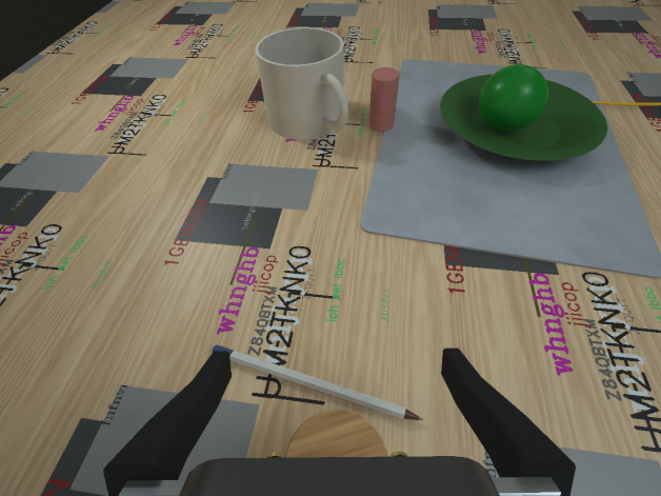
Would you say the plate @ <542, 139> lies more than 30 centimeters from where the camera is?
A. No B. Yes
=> B. Yes
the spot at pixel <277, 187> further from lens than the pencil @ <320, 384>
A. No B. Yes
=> B. Yes
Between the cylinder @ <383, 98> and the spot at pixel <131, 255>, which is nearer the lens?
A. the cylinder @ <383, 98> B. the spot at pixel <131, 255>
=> B. the spot at pixel <131, 255>
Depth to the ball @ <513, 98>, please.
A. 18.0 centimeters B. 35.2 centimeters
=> B. 35.2 centimeters
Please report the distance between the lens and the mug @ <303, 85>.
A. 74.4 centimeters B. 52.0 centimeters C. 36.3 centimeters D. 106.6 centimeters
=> C. 36.3 centimeters
